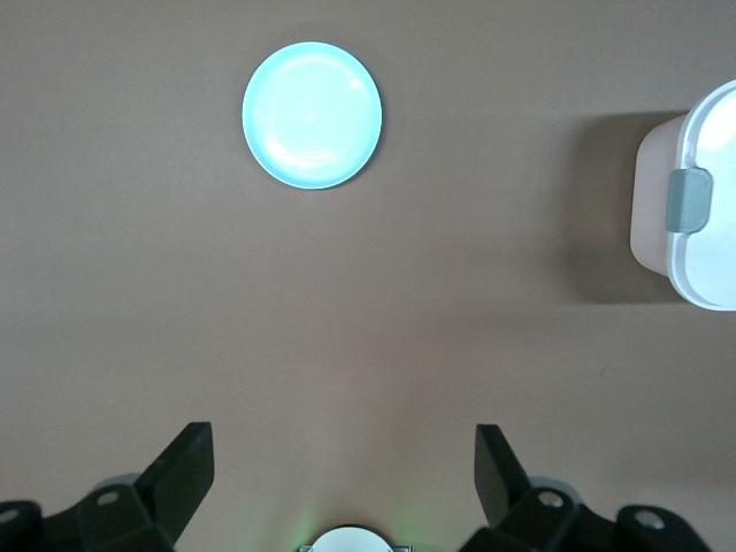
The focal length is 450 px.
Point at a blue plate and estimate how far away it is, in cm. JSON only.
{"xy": [311, 102], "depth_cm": 59.2}
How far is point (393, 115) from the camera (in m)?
0.598
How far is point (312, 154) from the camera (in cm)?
60.5
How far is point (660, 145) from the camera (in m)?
0.518
